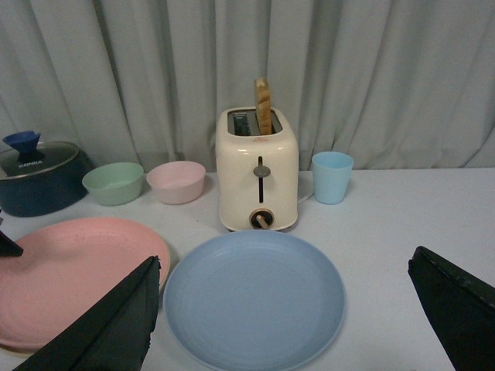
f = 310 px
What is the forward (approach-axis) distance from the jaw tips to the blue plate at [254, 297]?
That'd be 205mm.

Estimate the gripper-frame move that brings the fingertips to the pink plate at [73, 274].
You'd move 264mm left, 262mm down and 247mm forward.

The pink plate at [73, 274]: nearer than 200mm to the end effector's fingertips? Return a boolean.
false

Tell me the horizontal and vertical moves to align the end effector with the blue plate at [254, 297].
0mm left and 260mm down, roughly.

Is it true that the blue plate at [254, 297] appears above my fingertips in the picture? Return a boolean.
False.

